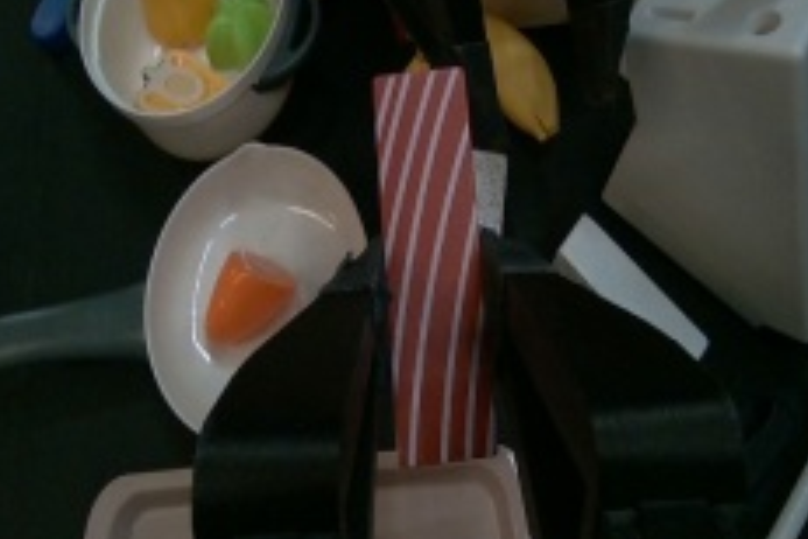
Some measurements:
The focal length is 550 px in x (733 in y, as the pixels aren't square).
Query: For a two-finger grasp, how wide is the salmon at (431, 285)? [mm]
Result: The estimated width of the salmon at (431, 285) is 22 millimetres.
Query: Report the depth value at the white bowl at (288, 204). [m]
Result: The z-distance from the camera to the white bowl at (288, 204) is 0.299 metres.
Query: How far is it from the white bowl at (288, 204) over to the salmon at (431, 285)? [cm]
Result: The Euclidean distance from the white bowl at (288, 204) to the salmon at (431, 285) measures 18.8 centimetres.
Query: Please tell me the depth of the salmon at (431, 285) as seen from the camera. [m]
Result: Measured from the camera, the salmon at (431, 285) is 0.126 metres away.
